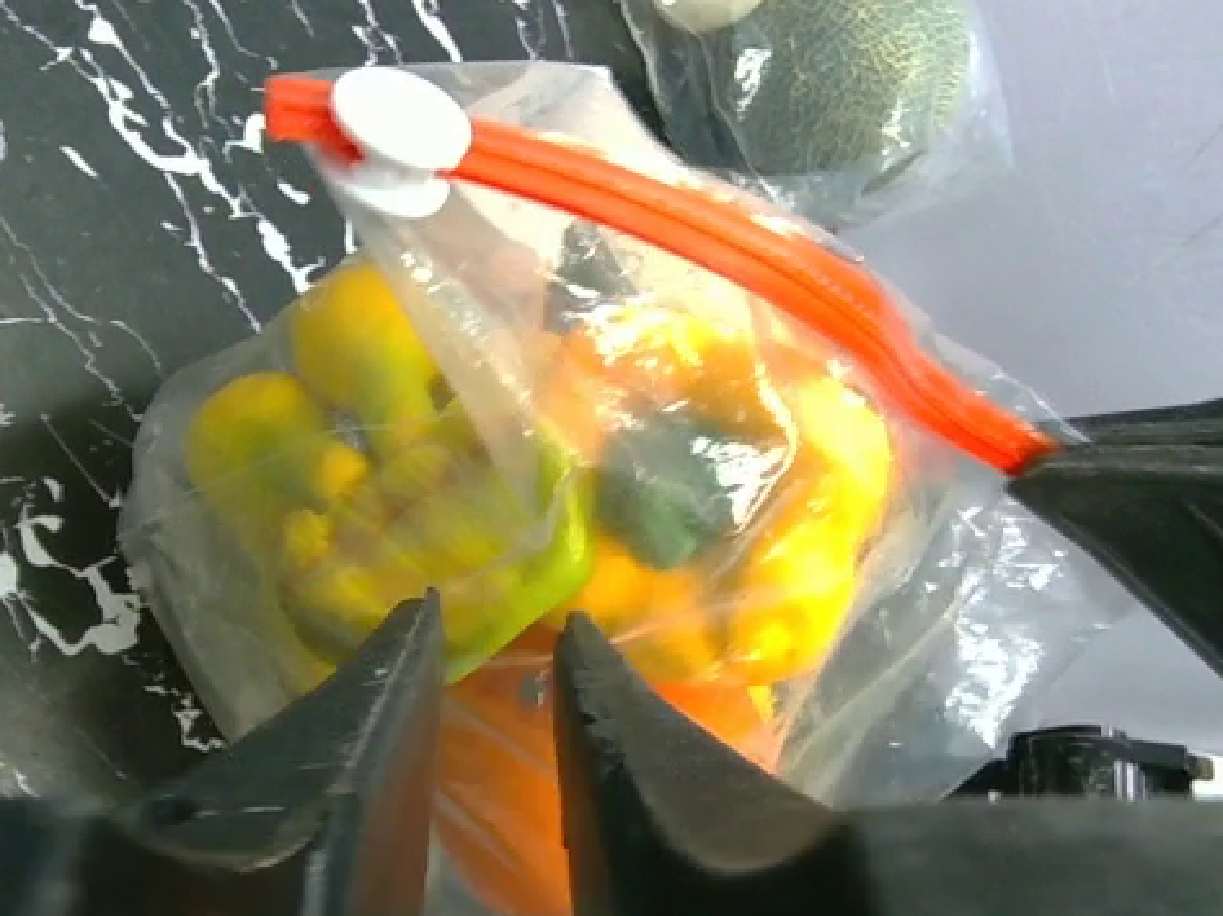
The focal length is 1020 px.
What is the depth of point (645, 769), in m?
0.086
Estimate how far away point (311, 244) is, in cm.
31.4
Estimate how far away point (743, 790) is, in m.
0.081
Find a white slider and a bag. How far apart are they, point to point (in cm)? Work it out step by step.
White slider: pixel (409, 130), depth ~ 14.8 cm
Bag: pixel (800, 16), depth ~ 45.3 cm
Offset in the image plane ~ 22.0 cm
Depth offset = 45.3 - 14.8 = 30.5 cm
Total distance = sqrt(offset in the image plane**2 + depth offset**2) = sqrt(22.0**2 + 30.5**2) = 37.6 cm
